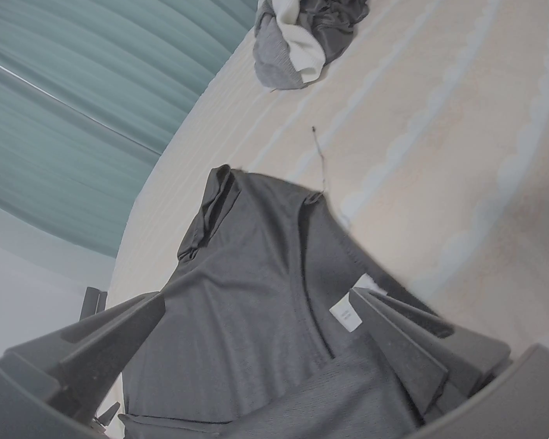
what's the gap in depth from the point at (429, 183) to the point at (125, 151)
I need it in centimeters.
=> about 123.7 centimeters
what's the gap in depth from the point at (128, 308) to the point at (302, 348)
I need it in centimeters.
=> about 6.8 centimeters
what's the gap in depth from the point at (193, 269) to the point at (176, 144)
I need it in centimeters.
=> about 55.3 centimeters
